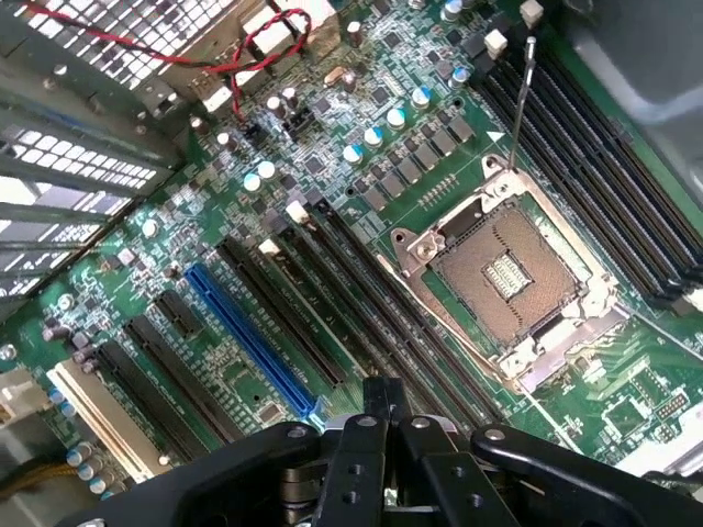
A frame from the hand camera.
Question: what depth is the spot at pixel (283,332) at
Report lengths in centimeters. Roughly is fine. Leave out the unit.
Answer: 21

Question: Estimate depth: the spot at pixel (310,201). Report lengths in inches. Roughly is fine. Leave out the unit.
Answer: 8

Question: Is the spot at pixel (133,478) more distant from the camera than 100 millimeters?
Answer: Yep.

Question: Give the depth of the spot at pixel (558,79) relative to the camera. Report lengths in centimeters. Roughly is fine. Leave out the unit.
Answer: 20

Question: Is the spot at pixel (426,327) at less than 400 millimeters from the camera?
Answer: Yep.

